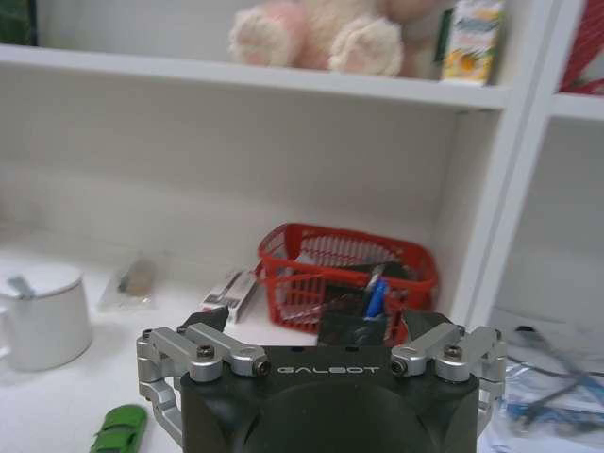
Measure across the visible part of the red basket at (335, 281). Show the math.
Actual size ≈ 23.5 cm
Opposite edges: (265, 272), (432, 294)
Size in the image = sqrt((432 - 265)^2 + (294 - 272)^2) = 168 px
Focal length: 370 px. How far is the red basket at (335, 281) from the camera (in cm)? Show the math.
Distance from the camera = focal length * actual size / size in the image = 370 * 23.5 / 168 = 51.8 cm
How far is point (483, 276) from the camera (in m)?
0.383
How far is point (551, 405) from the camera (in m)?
0.401
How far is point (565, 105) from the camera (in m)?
0.325
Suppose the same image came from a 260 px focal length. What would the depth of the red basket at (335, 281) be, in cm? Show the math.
Distance from the camera = focal length * actual size / size in the image = 260 * 23.5 / 168 = 36.4 cm
